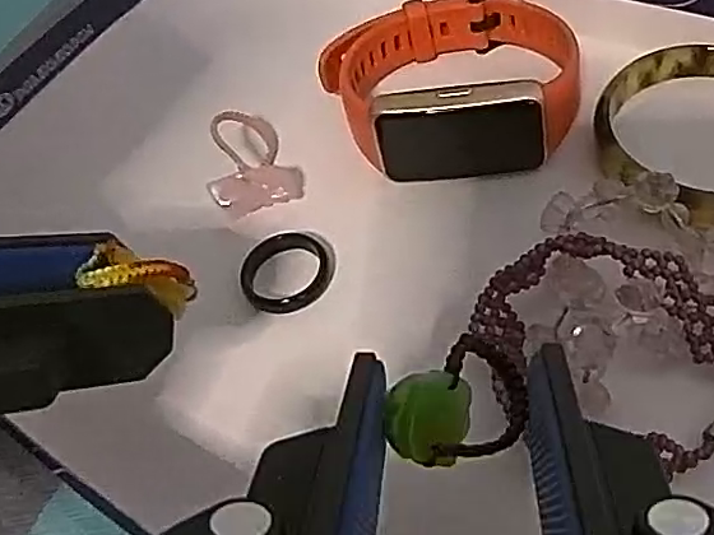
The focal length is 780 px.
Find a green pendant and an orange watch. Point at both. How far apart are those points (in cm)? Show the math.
Green pendant: at (430, 403), depth ≈ 12.1 cm
Orange watch: at (464, 126), depth ≈ 18.9 cm
Gap in the image plane ≈ 4.9 cm
Depth gap = 18.9 - 12.1 = 6.8 cm
Distance = sqrt(gap in the image plane^2 + depth gap^2) = sqrt(4.9^2 + 6.8^2) = 8.4 cm
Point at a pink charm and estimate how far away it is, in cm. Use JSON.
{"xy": [259, 184], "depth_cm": 20.8}
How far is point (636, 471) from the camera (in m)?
0.090
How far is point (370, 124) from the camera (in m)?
0.193
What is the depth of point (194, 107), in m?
0.237
